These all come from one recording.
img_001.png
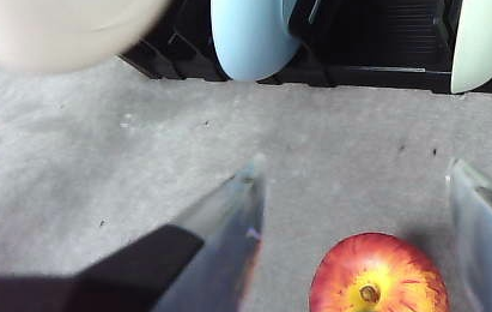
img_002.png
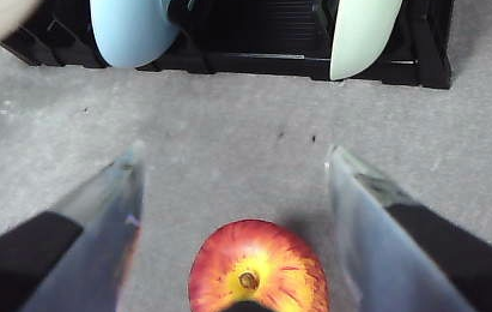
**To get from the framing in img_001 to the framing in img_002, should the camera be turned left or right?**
Right

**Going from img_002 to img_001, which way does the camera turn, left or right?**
Left

